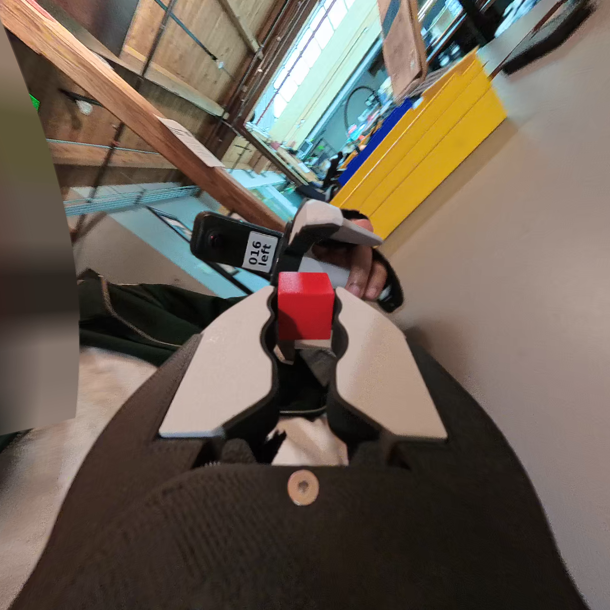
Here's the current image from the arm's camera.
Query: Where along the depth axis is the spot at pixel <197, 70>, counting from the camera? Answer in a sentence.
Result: The distance between the lens and the spot at pixel <197, 70> is 4081 millimeters.
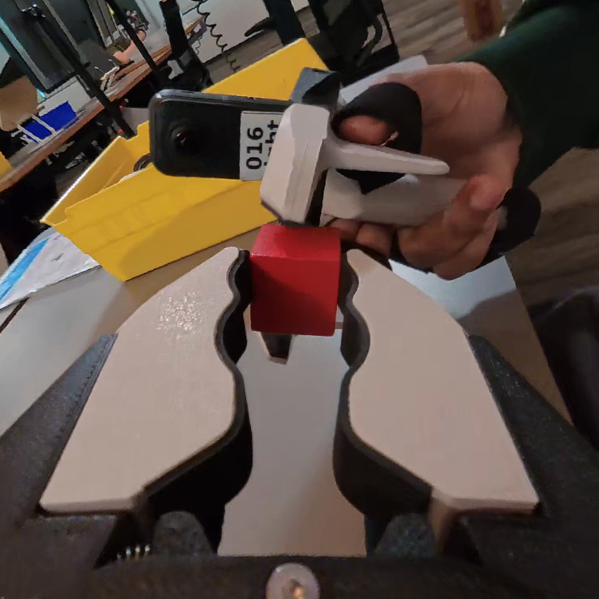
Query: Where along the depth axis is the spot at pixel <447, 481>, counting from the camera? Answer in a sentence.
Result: The distance between the lens and the spot at pixel <447, 481> is 66 millimeters.
